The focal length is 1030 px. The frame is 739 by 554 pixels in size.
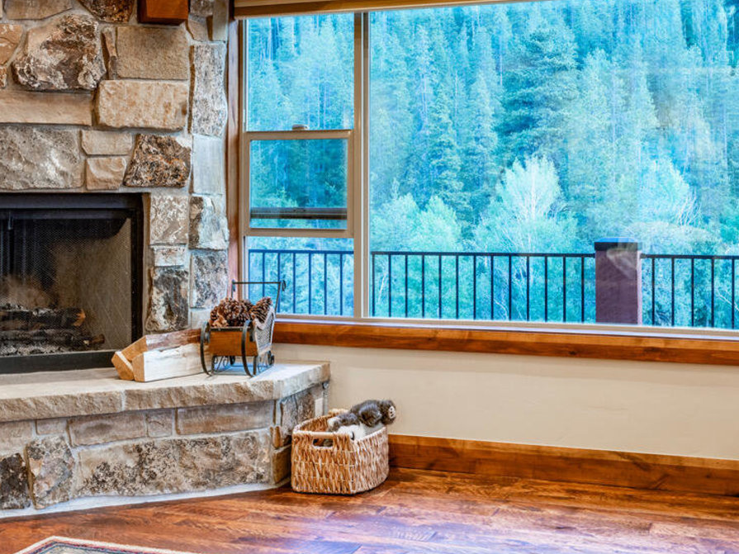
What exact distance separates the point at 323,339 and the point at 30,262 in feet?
4.07

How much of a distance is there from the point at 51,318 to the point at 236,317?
78 cm

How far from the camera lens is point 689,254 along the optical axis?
4.10 m

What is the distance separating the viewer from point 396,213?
14.4ft

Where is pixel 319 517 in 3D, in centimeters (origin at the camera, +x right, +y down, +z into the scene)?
(-17, 82, 363)

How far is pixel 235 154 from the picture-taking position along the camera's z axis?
448 centimetres

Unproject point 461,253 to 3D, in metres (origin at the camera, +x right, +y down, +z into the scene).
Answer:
(0.38, -0.10, 4.34)

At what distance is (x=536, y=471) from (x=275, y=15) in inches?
85.4

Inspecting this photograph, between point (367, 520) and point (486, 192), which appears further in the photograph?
point (486, 192)

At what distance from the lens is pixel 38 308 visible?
4.10m

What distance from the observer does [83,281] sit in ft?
13.6

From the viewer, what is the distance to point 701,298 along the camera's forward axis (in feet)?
13.4

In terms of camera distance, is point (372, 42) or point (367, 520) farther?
point (372, 42)

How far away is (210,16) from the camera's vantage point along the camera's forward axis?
164 inches

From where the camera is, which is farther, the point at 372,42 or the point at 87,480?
the point at 372,42

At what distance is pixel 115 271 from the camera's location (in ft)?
13.6

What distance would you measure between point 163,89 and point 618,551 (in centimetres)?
233

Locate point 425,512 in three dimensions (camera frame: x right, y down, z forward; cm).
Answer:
(19, 82, 372)

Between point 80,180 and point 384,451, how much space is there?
5.17 feet

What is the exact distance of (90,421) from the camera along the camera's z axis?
145 inches

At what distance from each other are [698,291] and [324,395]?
5.11 feet
